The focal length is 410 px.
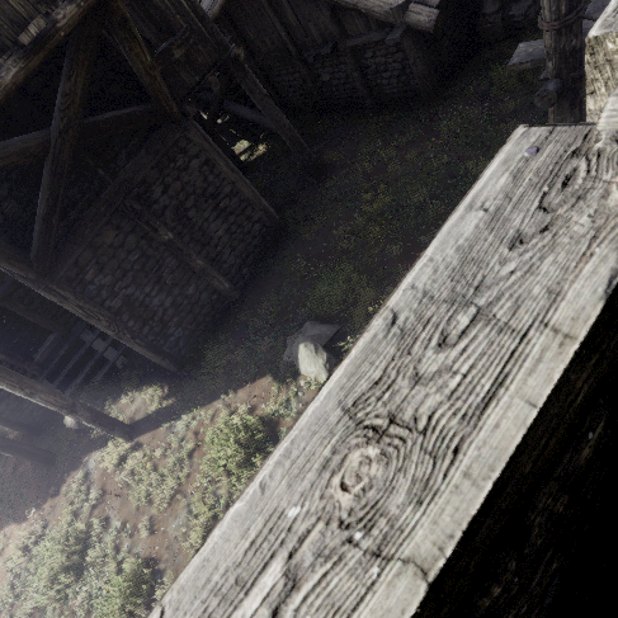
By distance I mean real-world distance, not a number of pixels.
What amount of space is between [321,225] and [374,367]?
11.0m

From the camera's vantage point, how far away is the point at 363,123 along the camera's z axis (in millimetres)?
13530

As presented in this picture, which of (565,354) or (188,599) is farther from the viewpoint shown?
(188,599)

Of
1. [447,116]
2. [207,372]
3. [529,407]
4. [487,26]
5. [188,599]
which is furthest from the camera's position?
[487,26]

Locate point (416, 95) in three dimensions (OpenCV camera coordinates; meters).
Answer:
(3.39, -6.72, 12.87)

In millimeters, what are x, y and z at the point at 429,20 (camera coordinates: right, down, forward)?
(3109, -7448, 10559)

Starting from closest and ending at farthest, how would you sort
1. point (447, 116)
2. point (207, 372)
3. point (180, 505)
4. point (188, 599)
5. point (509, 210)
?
1. point (188, 599)
2. point (509, 210)
3. point (180, 505)
4. point (207, 372)
5. point (447, 116)

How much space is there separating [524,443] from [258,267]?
11.8 metres

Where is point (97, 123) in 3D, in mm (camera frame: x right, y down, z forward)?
(-4170, -3641, 7925)

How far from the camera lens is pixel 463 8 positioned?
12.3 m

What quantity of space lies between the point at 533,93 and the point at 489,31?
3.85 metres

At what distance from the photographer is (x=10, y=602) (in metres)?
9.90

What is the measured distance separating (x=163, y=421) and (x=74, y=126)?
731 centimetres

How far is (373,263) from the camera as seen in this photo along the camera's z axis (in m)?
9.58

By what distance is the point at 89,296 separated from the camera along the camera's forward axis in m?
9.49

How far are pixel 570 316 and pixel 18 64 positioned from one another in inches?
310

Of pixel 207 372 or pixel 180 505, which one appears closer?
pixel 180 505

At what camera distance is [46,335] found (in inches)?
627

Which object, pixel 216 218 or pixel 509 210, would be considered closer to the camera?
pixel 509 210

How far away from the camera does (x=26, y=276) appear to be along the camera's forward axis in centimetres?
840

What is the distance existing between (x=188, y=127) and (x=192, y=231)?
250 cm

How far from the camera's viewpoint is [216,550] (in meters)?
0.80

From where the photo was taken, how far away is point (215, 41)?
389 inches
